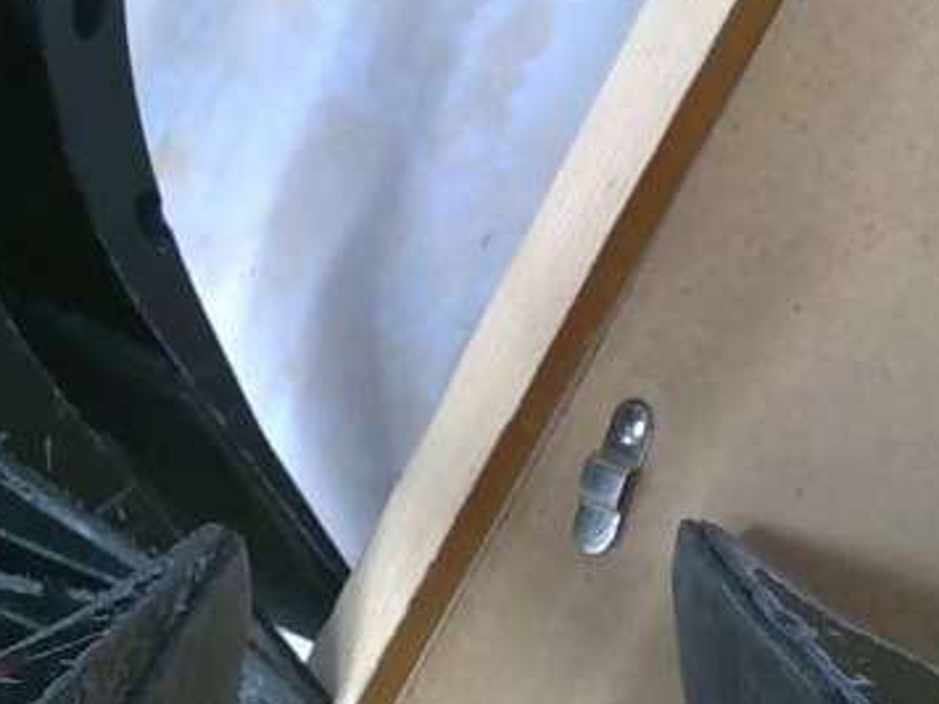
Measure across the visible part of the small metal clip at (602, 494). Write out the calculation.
Actual size ≈ 2.3 cm
Edge pixels: (583, 549), (636, 400)
Apparent size = √((636 − 583)² + (549 − 400)²) = 158 px
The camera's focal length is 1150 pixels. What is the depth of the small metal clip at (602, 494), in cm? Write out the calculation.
Distance = focal length × actual size ÷ apparent size = 1150 × 2.3 ÷ 158 = 16.7 cm
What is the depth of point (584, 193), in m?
0.17
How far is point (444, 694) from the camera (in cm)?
18.4
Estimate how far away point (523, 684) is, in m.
0.17
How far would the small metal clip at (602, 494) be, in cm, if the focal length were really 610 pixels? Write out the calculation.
Distance = focal length × actual size ÷ apparent size = 610 × 2.3 ÷ 158 = 8.9 cm
